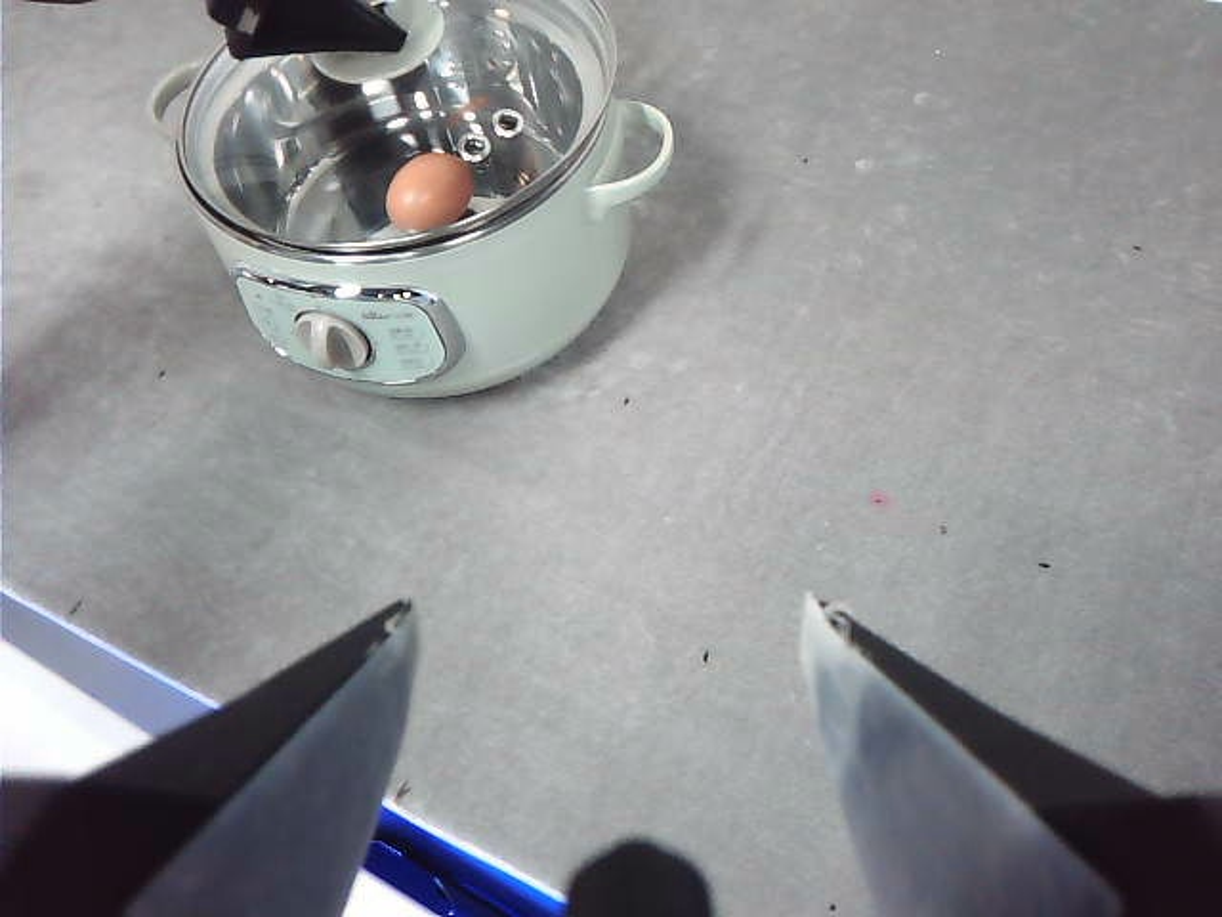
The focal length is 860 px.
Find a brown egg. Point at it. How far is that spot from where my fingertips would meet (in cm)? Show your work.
Where the fingertips would meet: pixel (625, 622), depth ≈ 13.4 cm
Brown egg: pixel (430, 188), depth ≈ 49.7 cm
Ahead = object depth - fingertip depth = 49.7 - 13.4 = 36.3 cm
Right of the fingertips ≈ -11.3 cm
Down from the fingertips ≈ -18.0 cm
Distance = sqrt(ahead^2 + right^2 + down^2) = sqrt(36.3^2 + (-11.3)^2 + (-18.0)^2) = 42.1 cm
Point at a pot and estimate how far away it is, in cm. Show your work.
Pixel: (518, 308)
Edge pixels: (229, 271), (613, 86)
Size in the image = sqrt((613 - 229)^2 + (271 - 86)^2) = 426 px
Real size ≈ 22.2 cm
Depth = focal length * real size / size in the image = 860 * 22.2 / 426 = 44.8 cm
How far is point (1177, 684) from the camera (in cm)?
41.9
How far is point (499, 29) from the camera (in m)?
0.497
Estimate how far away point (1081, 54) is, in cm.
64.6
